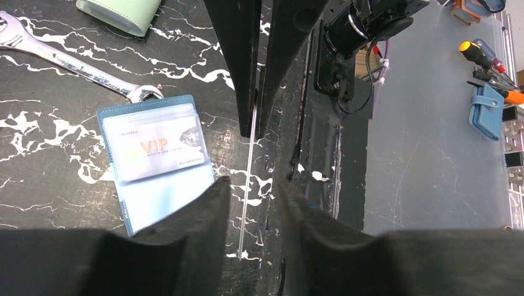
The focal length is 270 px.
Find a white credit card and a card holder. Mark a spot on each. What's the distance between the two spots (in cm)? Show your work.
White credit card: at (155, 148), depth ~ 28.3 cm
Card holder: at (155, 194), depth ~ 28.3 cm
Gap in the image plane ~ 4.9 cm
Depth gap = 28.3 - 28.3 = 0.0 cm
Distance = sqrt(gap in the image plane**2 + depth gap**2) = sqrt(4.9**2 + 0.0**2) = 4.9 cm
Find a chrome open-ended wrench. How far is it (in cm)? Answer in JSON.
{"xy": [16, 40], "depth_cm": 26.6}
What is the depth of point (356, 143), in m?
0.416
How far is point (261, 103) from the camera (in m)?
0.132
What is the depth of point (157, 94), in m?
0.308
